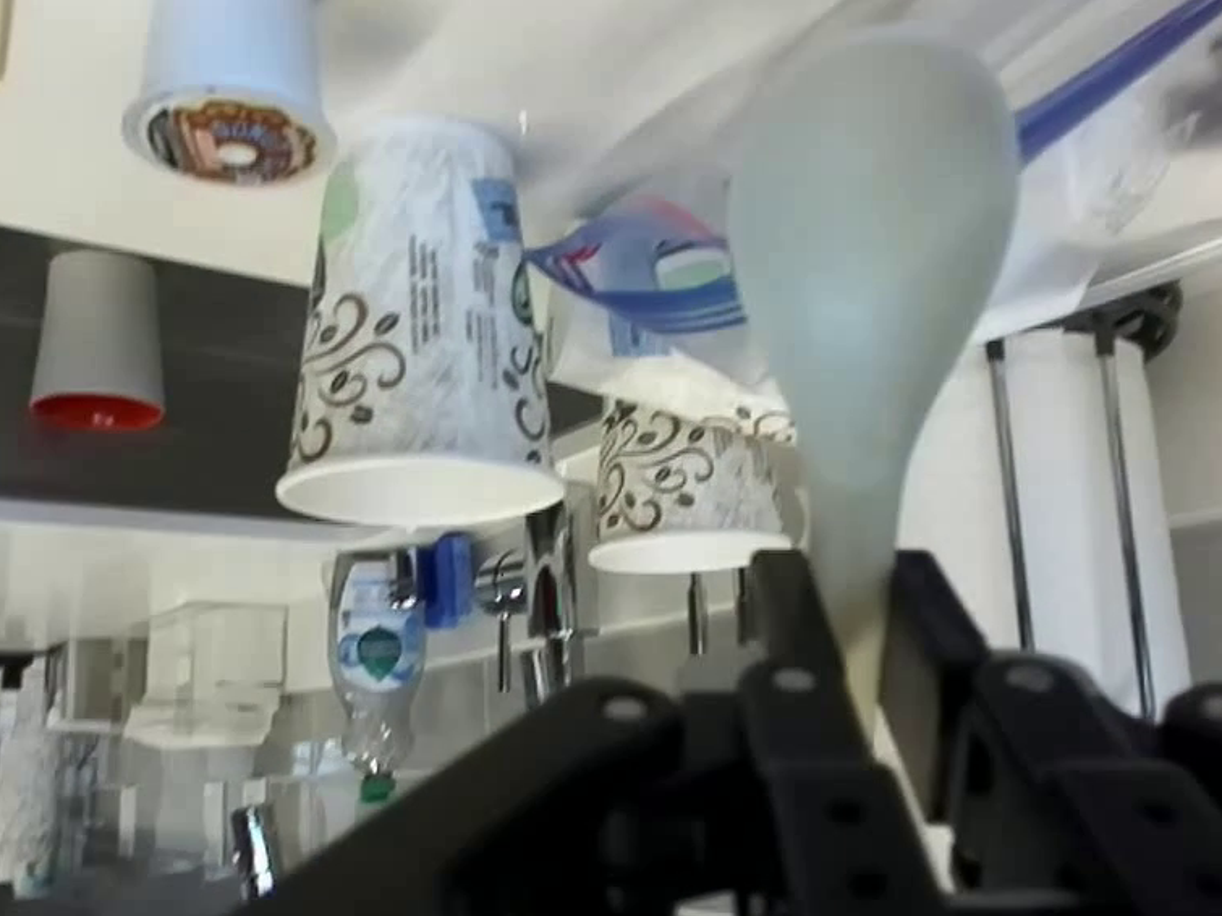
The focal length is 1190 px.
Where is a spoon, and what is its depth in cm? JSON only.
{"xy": [871, 224], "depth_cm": 14.8}
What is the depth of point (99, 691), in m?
1.83
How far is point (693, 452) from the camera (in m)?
0.48
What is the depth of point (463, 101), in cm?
36.1
